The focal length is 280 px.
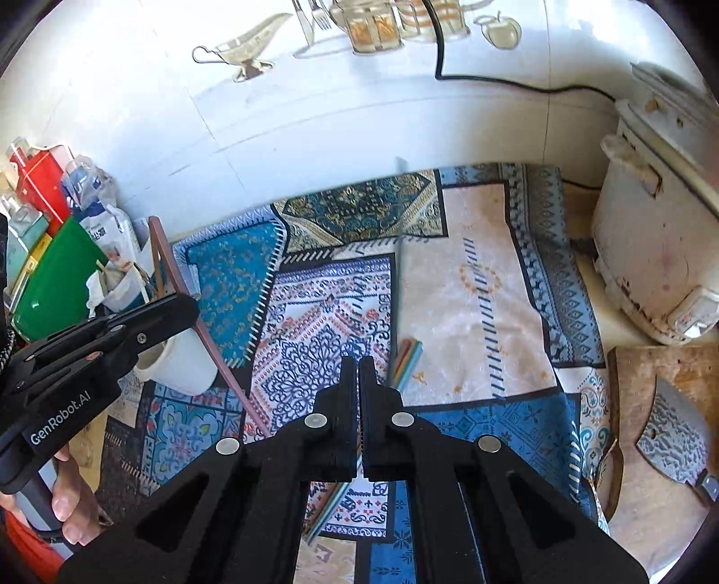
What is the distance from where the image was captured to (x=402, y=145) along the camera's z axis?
307 mm

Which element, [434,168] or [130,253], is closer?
[434,168]

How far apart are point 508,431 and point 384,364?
14.5 cm

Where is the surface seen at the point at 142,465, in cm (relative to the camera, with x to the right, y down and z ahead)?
(-31.3, 25.4, 26.8)

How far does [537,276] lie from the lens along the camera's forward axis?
282 millimetres

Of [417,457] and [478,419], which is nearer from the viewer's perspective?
[417,457]

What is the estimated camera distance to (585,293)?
0.248 metres

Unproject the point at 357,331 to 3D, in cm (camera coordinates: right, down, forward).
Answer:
(0.7, 3.8, 30.6)

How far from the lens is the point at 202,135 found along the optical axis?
0.303 metres

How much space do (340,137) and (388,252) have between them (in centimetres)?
16.2

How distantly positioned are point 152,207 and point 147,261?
0.391ft

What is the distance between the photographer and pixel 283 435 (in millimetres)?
72

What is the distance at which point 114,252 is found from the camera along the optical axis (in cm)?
34.2

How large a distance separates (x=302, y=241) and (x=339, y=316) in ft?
0.508

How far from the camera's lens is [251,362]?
321 millimetres

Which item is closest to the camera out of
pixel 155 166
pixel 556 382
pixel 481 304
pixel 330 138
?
pixel 556 382

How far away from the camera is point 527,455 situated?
0.187 meters
